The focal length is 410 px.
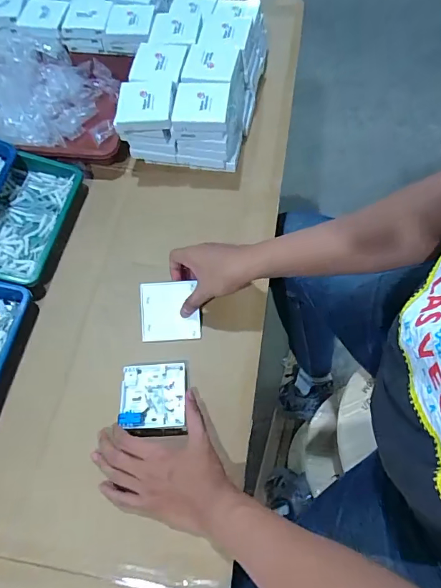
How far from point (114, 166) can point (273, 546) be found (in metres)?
0.640

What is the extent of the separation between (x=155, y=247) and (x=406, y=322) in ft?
1.371

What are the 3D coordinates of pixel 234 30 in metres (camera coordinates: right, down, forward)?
(0.024, -0.452, 0.700)

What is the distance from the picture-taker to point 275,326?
4.103ft

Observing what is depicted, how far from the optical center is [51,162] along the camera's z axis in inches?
27.20

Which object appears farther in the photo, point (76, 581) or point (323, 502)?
point (323, 502)

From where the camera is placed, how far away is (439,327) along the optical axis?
1.041 ft

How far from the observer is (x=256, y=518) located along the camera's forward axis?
1.327 ft

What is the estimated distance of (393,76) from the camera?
183.4cm

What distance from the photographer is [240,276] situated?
0.536m

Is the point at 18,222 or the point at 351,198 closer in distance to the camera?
the point at 18,222

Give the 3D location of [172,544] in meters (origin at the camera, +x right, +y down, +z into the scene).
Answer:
(-0.058, 0.301, 0.491)

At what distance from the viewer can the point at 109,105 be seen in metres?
0.797

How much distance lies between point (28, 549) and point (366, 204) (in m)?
1.902

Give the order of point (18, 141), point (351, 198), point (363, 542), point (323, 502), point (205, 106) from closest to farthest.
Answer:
point (363, 542) → point (323, 502) → point (205, 106) → point (18, 141) → point (351, 198)

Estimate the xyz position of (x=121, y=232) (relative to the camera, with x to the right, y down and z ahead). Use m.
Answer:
(-0.164, -0.103, 0.676)

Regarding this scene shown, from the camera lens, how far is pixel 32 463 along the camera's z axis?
54.1cm

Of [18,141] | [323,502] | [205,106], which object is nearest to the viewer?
[323,502]

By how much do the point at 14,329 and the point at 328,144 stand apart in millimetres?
1591

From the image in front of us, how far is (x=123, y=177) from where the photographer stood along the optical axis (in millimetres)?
730

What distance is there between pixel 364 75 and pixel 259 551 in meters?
1.987

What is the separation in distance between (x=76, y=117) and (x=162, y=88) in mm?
215

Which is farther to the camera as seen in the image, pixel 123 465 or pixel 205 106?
pixel 205 106
